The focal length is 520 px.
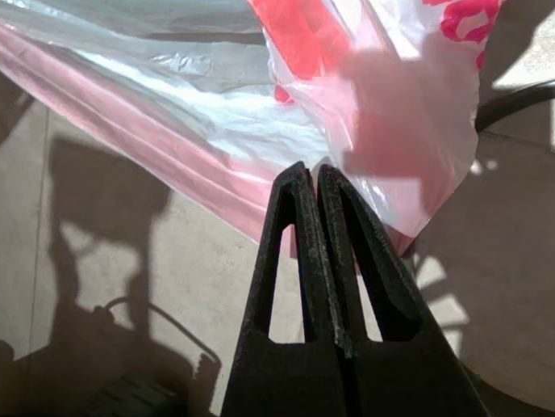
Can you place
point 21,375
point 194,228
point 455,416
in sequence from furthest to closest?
point 21,375, point 194,228, point 455,416

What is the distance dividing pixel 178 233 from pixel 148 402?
0.153 metres

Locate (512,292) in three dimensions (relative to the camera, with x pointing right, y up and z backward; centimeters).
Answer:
(17.0, -6.1, -37.7)

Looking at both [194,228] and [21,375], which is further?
[21,375]

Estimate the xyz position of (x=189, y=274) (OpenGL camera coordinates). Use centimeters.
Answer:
(-8.3, -6.1, -48.6)

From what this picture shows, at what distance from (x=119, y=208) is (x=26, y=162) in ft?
0.420

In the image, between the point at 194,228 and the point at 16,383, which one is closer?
the point at 194,228

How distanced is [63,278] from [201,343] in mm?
175

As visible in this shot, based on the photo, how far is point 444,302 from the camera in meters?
0.398

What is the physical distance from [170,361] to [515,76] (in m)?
0.395

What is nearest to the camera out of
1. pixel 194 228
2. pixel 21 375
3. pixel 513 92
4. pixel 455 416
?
pixel 455 416

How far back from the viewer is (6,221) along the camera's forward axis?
57.3cm

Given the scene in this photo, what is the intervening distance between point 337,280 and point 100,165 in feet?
1.482

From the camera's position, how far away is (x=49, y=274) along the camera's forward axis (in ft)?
1.837

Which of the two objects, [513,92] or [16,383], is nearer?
[513,92]

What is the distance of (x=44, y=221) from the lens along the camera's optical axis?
54.9 centimetres

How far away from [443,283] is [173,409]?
27.2 centimetres

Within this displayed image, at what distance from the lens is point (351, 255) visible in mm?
100

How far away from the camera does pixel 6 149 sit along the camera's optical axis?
553 mm

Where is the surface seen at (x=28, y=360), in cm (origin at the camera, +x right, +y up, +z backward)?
(-28.8, -17.4, -59.6)

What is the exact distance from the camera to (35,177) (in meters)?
0.543

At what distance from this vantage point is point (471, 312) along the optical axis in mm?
391

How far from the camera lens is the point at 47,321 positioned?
0.573 m
